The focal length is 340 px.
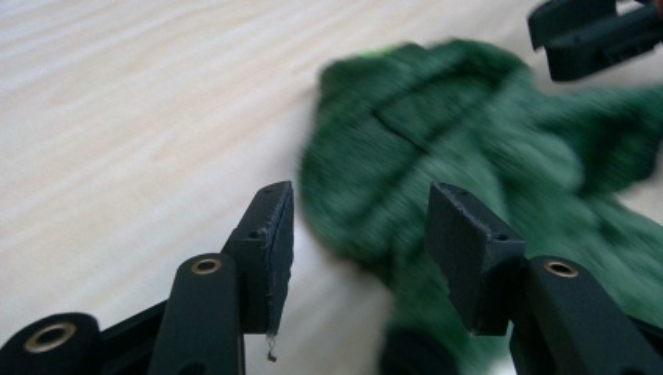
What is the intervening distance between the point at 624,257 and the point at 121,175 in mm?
229

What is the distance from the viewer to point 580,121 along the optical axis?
0.496 feet

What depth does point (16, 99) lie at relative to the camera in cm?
19.0

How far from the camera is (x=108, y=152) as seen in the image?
7.02 inches

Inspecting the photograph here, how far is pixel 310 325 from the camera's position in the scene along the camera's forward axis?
0.470 ft

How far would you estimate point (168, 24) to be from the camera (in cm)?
23.4

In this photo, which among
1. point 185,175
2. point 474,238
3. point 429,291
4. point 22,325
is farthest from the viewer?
point 185,175

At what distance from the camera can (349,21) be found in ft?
0.834

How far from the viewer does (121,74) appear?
0.679 feet

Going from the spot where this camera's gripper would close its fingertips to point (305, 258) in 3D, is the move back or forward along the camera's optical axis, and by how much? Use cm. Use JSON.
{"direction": "forward", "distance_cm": 4.5}

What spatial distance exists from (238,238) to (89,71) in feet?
0.664

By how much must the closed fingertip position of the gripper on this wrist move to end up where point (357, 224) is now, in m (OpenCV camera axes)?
(0.002, 0.009, 0.039)

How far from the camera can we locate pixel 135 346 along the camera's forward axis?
0.060m

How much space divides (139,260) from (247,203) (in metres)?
0.054

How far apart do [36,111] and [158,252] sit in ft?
0.381

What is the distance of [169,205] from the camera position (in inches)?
6.54

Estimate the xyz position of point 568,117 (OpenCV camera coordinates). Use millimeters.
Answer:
(105, -31, 150)

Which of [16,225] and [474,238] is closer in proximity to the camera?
[474,238]

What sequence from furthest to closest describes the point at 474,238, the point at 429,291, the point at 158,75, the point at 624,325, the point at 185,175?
the point at 158,75, the point at 185,175, the point at 429,291, the point at 474,238, the point at 624,325

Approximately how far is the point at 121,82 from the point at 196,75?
4.4cm

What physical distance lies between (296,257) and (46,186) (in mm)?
128

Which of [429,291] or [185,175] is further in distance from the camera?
[185,175]

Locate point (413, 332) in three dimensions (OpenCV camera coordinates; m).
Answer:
(0.024, 0.043, 0.100)

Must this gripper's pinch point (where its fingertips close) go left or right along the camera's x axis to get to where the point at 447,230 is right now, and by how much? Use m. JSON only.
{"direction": "right", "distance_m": 0.020}

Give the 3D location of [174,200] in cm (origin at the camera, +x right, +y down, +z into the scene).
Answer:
(-7.8, 0.6, 16.8)

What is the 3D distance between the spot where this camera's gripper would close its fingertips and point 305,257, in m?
0.056

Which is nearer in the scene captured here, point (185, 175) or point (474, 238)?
point (474, 238)
